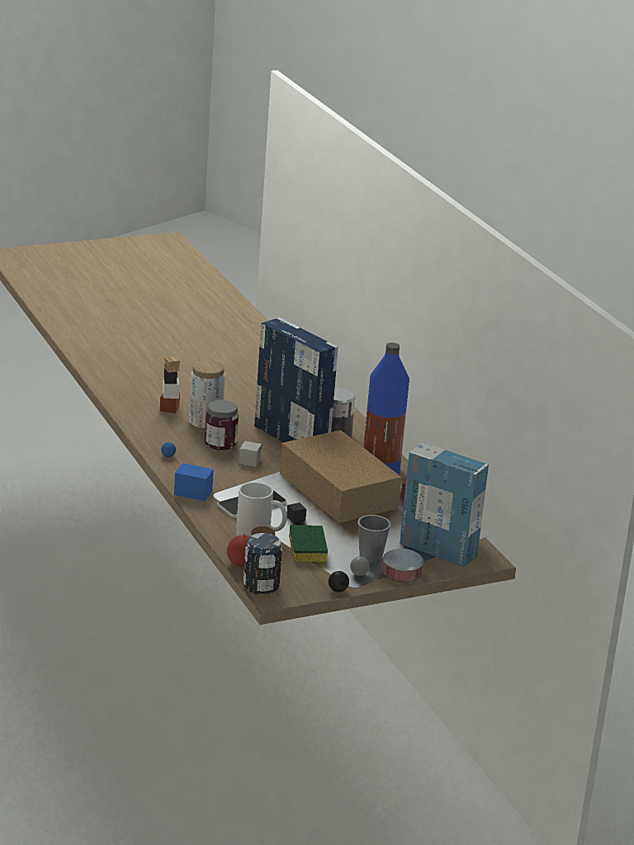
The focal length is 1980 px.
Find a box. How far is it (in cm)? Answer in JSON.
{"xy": [340, 476], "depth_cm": 427.4}
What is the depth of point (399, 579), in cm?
404.2
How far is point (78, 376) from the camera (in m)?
4.83
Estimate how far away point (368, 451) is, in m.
4.39
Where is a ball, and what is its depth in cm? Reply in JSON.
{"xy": [168, 449], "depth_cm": 444.7}
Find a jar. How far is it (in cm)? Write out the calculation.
Location: (262, 564)
Edge pixels: (260, 594), (264, 533)
Size in the image = sqrt((264 - 260)^2 + (594 - 533)^2) = 61 px
True size ≈ 12.2 cm
Depth = focal length * true size / size in the image = 1980 * 12.2 / 61 = 396.0 cm
